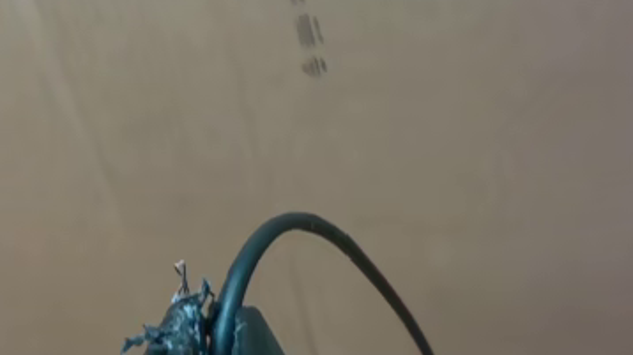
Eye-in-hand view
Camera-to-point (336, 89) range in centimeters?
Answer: 36
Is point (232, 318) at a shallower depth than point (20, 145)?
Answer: Yes.
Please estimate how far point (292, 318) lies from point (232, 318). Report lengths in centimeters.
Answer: 38
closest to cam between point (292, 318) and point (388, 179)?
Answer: point (388, 179)
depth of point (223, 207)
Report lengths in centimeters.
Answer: 42
